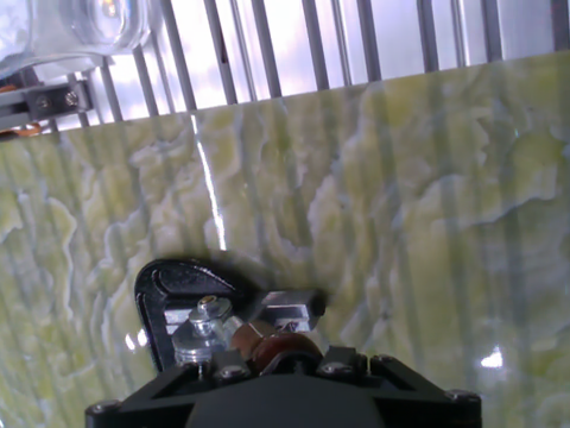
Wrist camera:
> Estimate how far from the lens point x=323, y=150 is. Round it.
About 16 inches.
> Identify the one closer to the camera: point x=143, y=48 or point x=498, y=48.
Point x=498, y=48.
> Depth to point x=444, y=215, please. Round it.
About 16 inches.
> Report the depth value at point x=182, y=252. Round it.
About 20 inches.
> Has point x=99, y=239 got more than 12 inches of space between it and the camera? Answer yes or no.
Yes.
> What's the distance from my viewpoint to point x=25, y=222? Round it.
About 23 inches.
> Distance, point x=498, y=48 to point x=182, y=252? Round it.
About 13 inches.
